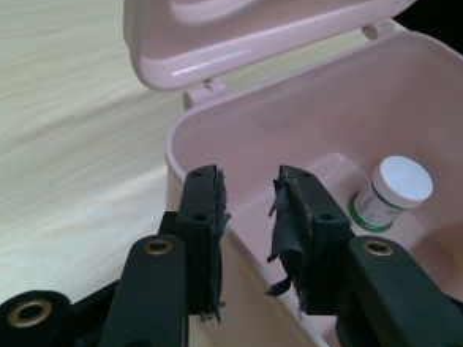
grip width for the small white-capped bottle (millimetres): 33
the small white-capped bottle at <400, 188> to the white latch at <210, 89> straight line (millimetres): 167
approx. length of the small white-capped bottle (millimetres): 66
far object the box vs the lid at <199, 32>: box
